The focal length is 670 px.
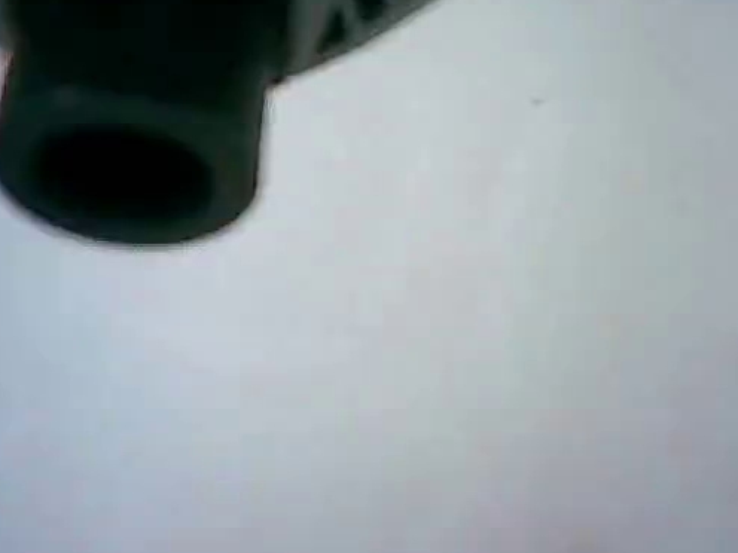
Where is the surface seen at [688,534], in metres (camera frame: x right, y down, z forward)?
(0.129, 0.104, 0.272)

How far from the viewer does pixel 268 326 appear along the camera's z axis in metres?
0.268

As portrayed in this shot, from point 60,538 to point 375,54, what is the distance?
0.228m

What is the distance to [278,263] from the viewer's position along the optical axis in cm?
26.5

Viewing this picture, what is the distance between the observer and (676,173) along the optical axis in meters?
0.256

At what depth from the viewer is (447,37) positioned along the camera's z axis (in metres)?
0.252

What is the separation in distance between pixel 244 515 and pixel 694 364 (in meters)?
0.188

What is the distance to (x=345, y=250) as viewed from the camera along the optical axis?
263mm

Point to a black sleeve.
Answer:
(124,155)

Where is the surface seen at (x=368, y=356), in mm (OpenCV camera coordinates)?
(0, 31, 268)

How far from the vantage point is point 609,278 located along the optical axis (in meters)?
0.262

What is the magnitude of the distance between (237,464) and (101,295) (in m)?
0.085

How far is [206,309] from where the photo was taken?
0.268 meters

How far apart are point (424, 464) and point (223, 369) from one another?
88 millimetres

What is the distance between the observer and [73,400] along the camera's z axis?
0.273 m
